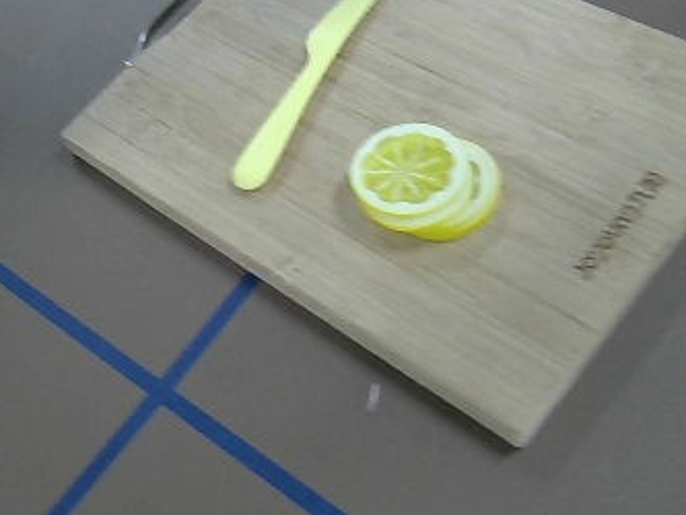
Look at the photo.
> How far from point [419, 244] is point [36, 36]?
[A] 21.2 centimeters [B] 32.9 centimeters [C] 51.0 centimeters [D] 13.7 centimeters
[B]
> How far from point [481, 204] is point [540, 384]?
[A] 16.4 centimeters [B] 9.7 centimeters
[B]
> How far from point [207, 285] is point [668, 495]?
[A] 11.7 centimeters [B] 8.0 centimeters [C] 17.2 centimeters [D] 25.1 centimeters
[D]
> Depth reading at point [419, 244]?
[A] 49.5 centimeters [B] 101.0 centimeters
[A]
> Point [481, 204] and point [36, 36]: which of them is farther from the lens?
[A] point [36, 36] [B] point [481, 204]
[A]
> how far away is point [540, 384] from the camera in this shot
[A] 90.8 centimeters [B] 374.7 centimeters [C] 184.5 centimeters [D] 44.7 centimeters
[D]
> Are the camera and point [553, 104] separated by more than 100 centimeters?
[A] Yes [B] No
[B]
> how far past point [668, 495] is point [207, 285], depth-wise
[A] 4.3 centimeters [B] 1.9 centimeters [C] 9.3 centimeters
[C]
